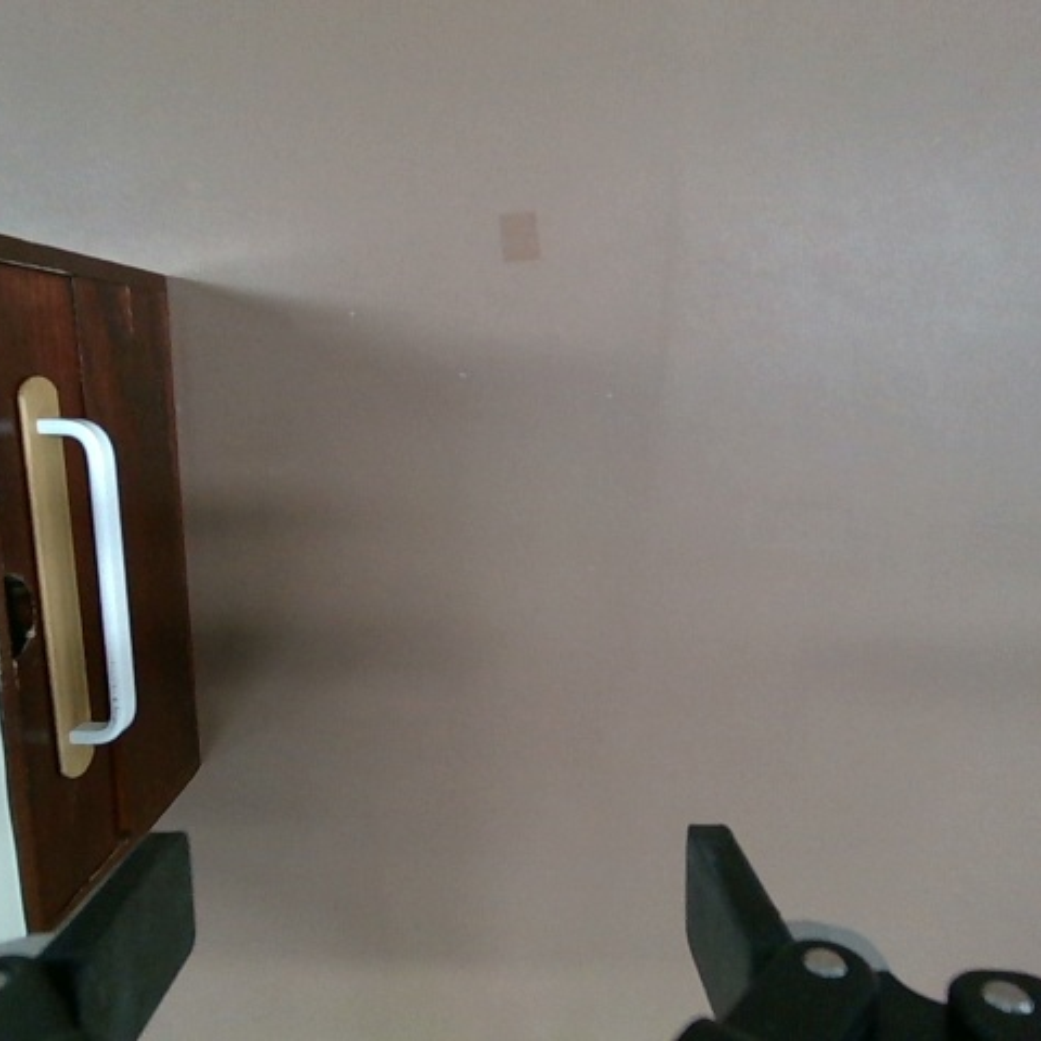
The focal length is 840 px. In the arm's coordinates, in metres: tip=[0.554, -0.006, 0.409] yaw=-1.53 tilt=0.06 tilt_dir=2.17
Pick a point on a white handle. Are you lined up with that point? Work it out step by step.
White handle: pixel (83, 432)
Spot straight below the gripper: (505, 491)
Error right in the picture ≈ -0.199 m
Error up in the picture ≈ 0.052 m
Picture right, in the arm's axes = (cos(yaw), sin(yaw)) = (cos(-1.53), sin(-1.53)) = (0.041, -0.999)
Picture up, in the arm's axes = (-sin(yaw), cos(yaw)) = (0.999, 0.041)
Move = error right × picture right + error up × picture up = -0.199 × (0.041, -0.999) + 0.052 × (0.999, 0.041) = (0.044, 0.201) m
Goal = tip + move = (0.554, -0.006) + (0.044, 0.201) = (0.598, 0.195) m
Length of the move = √(0.044² + 0.201²) = 0.206 m
Lined up (within 0.02 m)? 0.206 ≥ 0.02, so no
